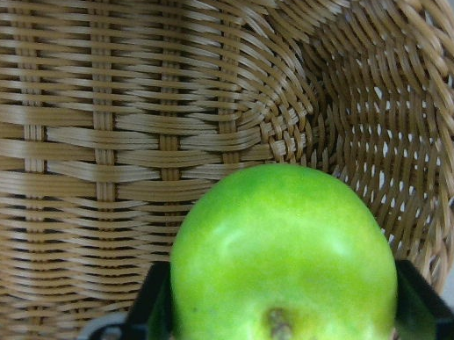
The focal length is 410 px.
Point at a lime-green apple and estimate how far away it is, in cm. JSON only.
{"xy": [280, 256], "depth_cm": 13.7}
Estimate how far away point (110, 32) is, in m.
0.19
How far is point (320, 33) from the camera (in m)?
0.19
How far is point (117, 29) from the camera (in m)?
0.19
